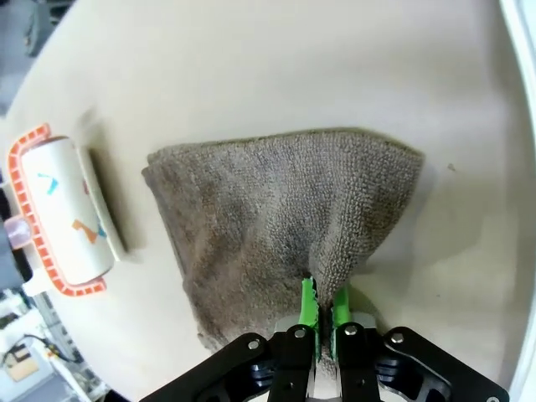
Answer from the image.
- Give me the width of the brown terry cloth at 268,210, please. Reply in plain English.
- Roughly 81 mm.
